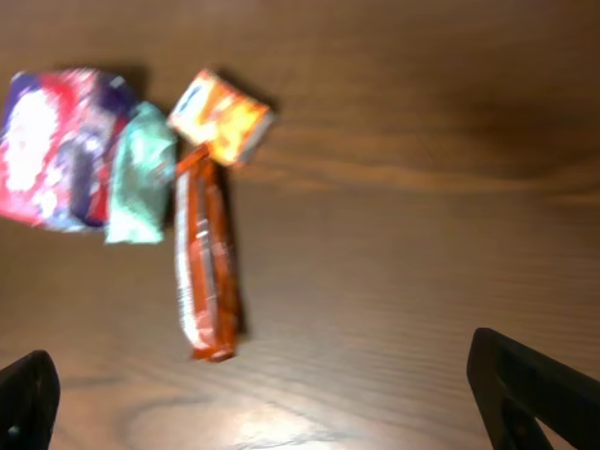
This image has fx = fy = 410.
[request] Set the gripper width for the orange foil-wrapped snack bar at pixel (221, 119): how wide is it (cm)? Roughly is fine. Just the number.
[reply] 5
